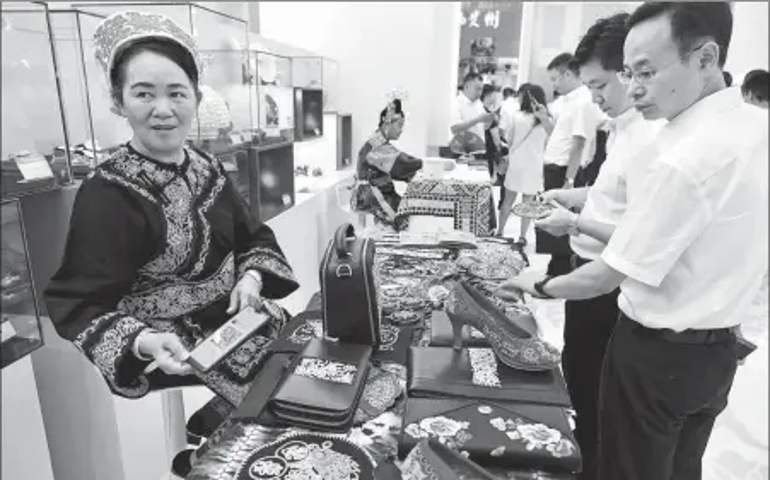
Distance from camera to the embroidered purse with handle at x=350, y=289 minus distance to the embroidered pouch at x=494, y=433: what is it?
around 0.23m
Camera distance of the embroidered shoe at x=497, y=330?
around 1.29m
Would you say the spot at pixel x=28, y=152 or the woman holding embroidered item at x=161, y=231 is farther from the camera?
the spot at pixel x=28, y=152
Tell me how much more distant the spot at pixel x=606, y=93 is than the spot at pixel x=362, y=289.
around 0.46m
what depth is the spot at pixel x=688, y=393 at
around 1.28m
